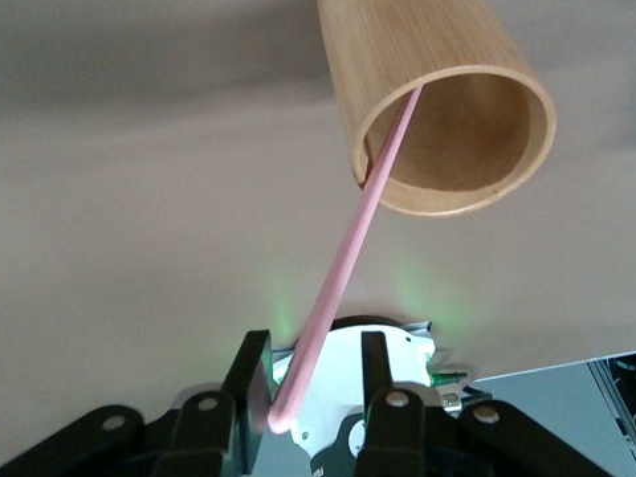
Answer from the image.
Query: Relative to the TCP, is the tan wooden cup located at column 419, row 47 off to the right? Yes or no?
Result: Yes.
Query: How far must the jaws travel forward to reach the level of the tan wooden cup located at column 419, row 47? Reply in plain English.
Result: The forward offset of the tan wooden cup located at column 419, row 47 from the gripper's fingertips along the gripper's axis is 3 centimetres.
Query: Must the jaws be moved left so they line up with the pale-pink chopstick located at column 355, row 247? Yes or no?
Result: No.
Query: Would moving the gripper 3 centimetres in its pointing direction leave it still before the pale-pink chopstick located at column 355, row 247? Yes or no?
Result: No.
